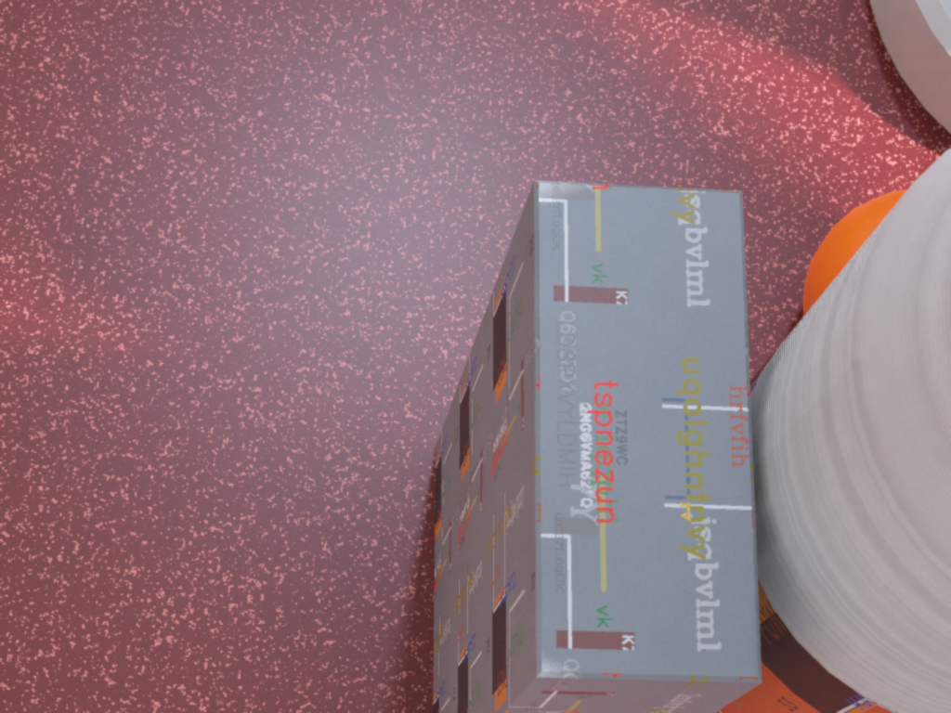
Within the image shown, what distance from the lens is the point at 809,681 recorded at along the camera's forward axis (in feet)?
1.241

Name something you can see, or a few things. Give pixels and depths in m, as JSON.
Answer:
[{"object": "box", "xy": [603, 465], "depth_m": 0.351}]

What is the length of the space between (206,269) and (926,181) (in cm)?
27.0

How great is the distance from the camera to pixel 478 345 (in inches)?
17.45

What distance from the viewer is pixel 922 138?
578 millimetres

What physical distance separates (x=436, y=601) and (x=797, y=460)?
19.4cm

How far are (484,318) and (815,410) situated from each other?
12.3 cm

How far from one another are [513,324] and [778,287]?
7.40 inches

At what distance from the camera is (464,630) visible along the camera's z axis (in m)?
0.447

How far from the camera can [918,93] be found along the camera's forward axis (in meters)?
0.576

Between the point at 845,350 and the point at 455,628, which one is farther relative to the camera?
the point at 455,628

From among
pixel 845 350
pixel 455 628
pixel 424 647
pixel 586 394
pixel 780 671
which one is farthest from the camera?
pixel 424 647

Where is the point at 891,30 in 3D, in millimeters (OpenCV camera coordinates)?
(117, -92, 575)

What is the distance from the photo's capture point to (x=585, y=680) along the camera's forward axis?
34.2 centimetres

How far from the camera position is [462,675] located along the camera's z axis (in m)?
0.449

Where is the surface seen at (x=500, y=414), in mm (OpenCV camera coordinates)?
(5, 11, 401)

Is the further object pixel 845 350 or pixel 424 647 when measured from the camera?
pixel 424 647

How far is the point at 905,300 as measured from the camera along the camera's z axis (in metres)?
0.297
